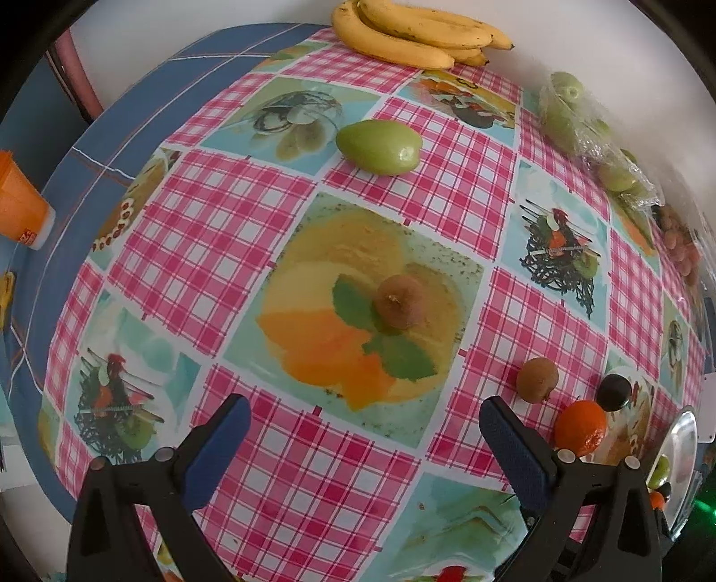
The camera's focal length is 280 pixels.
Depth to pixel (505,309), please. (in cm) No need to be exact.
About 15 centimeters from the camera.
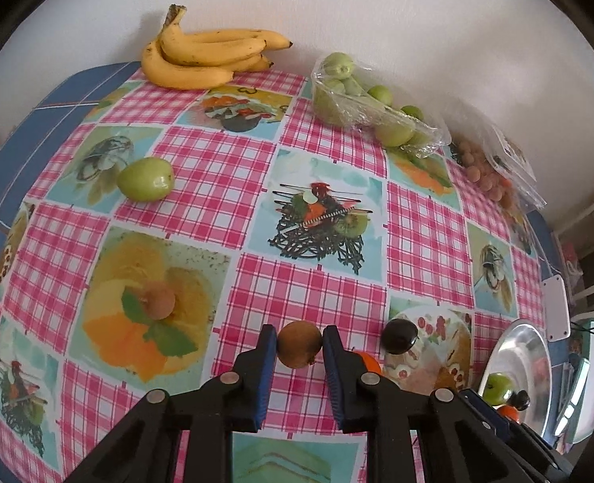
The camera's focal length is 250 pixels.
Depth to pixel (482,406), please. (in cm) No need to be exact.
About 10 centimeters from the camera.
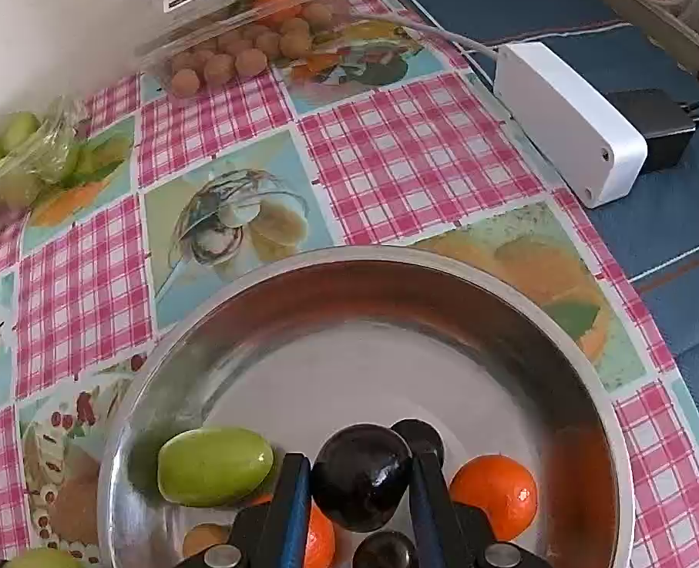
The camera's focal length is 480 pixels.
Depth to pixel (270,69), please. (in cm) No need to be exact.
About 37 centimeters from the camera.
